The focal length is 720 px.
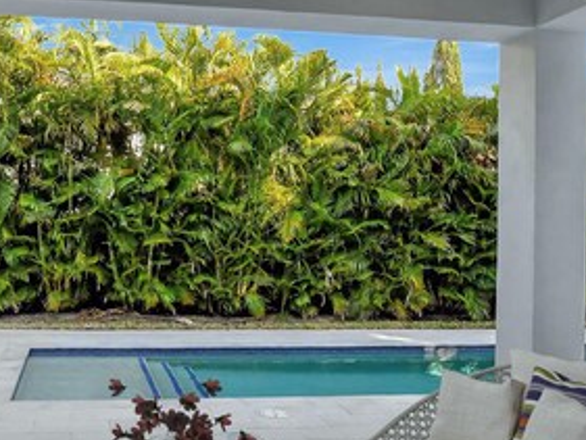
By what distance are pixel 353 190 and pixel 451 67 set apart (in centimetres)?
394

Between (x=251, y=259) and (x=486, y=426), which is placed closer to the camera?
(x=486, y=426)

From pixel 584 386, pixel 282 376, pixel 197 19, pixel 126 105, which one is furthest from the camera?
pixel 126 105

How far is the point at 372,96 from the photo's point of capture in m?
9.70

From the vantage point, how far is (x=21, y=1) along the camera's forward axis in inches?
165

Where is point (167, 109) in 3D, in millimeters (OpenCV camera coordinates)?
(-1546, -1357, 8736)

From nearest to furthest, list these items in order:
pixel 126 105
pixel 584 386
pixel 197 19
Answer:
pixel 584 386, pixel 197 19, pixel 126 105

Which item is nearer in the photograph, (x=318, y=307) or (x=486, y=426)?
(x=486, y=426)

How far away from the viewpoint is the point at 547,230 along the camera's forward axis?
5.60 meters

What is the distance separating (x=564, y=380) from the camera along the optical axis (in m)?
3.22

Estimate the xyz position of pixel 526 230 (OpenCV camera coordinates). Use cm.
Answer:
(163, 8, 562)

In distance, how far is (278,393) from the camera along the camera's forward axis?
659 centimetres

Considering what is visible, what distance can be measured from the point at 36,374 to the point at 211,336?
7.93ft

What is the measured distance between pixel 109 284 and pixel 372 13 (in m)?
5.49

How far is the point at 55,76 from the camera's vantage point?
8.47 meters

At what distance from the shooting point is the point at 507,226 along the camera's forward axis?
5743mm

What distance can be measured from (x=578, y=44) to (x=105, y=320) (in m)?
6.10

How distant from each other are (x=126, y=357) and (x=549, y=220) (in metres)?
4.30

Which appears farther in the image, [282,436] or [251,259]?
[251,259]

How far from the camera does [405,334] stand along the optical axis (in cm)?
932

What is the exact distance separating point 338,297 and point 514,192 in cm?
449

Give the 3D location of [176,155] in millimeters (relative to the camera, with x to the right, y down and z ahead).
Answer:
(-1473, -808, 8922)

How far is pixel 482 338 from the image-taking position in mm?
9439
